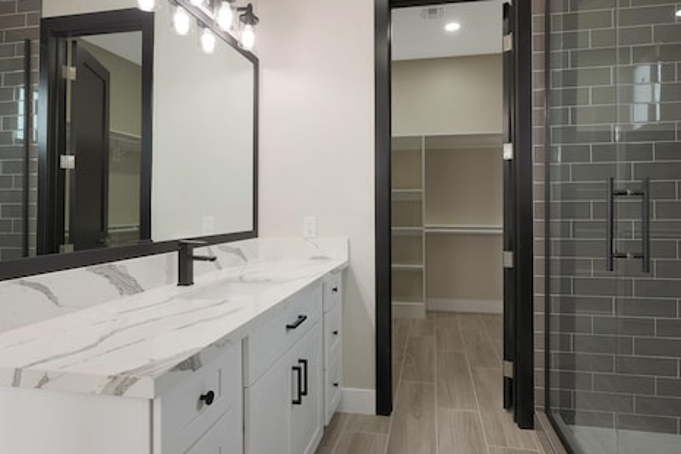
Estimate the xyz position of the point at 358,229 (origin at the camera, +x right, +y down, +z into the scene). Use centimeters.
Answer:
(11, 1, 226)

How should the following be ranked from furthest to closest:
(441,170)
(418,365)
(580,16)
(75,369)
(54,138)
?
(441,170)
(418,365)
(580,16)
(54,138)
(75,369)

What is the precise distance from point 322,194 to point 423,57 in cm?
252

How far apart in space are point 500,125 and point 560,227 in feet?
7.24

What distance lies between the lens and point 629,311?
1.59 m

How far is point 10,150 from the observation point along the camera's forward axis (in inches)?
39.9

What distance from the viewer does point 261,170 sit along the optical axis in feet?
7.84

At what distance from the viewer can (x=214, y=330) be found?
99 centimetres

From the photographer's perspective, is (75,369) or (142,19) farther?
(142,19)

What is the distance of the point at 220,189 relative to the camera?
2013mm

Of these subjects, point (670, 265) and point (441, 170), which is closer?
point (670, 265)

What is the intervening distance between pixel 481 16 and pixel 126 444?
349 cm

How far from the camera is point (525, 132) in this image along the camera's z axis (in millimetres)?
2013

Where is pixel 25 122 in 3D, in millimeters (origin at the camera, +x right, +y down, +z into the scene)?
(-791, -267, 1041)

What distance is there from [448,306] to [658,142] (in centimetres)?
297

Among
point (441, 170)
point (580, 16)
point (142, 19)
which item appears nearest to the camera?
point (142, 19)

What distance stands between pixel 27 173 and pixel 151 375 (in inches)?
27.7

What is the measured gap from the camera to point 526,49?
200 cm

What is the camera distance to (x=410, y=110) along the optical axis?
406 centimetres

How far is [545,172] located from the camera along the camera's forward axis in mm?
2027

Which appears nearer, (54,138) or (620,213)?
(54,138)

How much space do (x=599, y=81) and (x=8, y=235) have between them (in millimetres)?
2223

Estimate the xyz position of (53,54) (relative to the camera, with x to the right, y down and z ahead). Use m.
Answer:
(-0.78, -0.47, 1.11)
